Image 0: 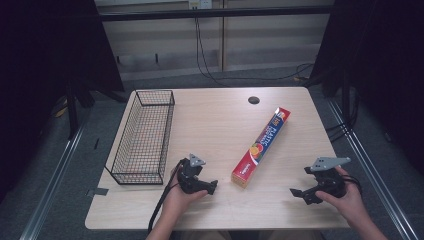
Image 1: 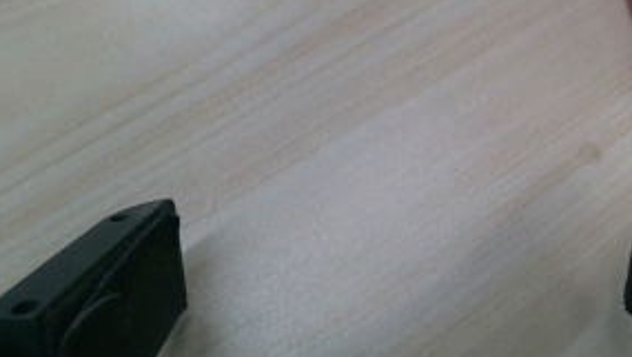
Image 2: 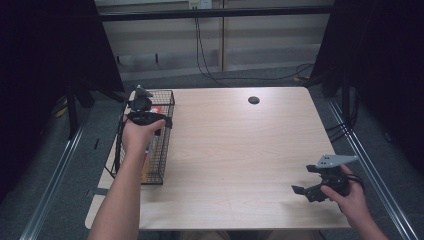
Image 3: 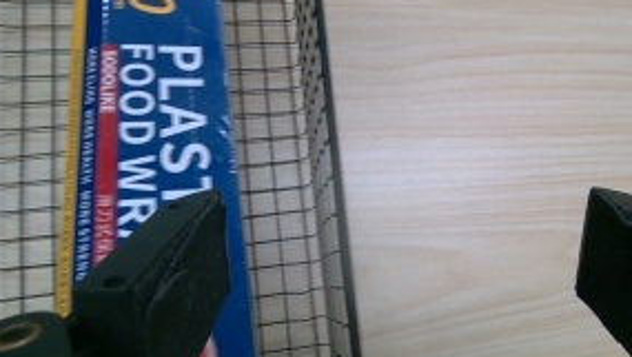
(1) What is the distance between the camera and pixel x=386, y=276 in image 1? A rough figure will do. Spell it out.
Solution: eleven centimetres
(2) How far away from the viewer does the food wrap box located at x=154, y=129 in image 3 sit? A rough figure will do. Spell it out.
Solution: fifteen centimetres
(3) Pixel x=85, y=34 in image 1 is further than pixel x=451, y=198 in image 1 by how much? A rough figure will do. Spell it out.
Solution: two centimetres
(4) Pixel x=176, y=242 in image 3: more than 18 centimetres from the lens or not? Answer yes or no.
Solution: no
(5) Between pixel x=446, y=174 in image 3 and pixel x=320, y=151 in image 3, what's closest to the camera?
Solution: pixel x=320, y=151 in image 3
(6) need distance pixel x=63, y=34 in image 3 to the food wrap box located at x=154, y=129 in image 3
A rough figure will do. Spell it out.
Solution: fourteen centimetres
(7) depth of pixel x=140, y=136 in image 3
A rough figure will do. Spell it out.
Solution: fifteen centimetres
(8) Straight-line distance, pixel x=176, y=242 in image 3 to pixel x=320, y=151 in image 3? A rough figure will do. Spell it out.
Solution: twelve centimetres
